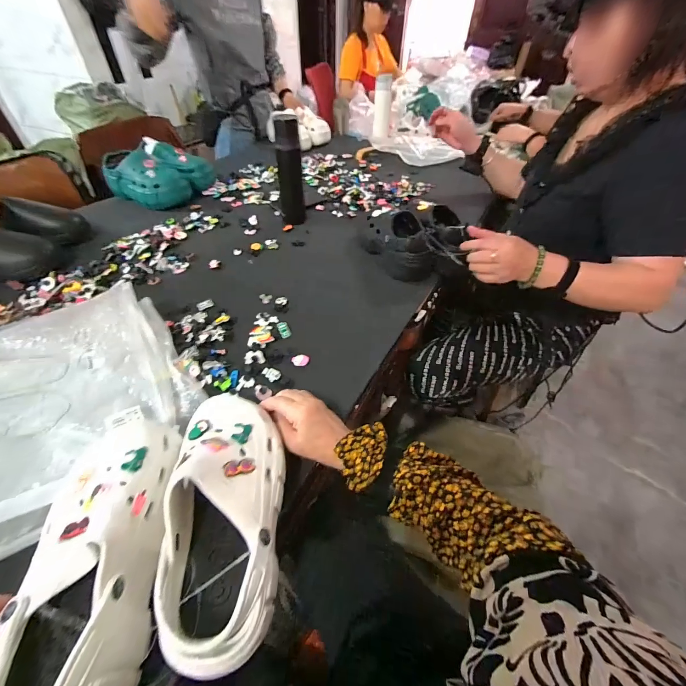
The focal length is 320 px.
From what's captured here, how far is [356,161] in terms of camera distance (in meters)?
1.261

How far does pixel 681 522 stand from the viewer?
113.4 centimetres

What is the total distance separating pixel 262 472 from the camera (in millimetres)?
349

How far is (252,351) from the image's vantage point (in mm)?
531

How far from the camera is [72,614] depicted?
276 millimetres

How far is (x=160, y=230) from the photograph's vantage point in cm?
84.0

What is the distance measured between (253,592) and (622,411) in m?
1.766

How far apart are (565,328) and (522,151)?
0.966 meters

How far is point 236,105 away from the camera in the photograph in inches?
52.31

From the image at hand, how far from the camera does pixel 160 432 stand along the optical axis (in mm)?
370

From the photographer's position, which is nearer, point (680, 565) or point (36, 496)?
point (36, 496)

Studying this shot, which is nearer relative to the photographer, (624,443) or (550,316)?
(550,316)

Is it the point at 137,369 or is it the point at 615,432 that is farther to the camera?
the point at 615,432

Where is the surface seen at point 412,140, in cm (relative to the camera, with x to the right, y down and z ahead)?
(25.7, -75.6, 122.5)

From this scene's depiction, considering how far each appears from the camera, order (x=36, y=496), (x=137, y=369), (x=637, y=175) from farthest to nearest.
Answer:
(x=637, y=175) > (x=137, y=369) > (x=36, y=496)

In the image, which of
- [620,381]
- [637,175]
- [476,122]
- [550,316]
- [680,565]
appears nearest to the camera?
[637,175]

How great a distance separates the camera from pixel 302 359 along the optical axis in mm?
537

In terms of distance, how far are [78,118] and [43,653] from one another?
283.6 cm

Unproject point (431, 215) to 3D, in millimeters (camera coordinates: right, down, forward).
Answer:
(198, -285, 734)

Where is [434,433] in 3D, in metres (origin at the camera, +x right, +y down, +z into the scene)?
(0.266, 0.267, 0.952)

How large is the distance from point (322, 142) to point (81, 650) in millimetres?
1583

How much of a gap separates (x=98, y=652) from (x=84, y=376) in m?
0.360

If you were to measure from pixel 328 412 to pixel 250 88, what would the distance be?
1481 millimetres
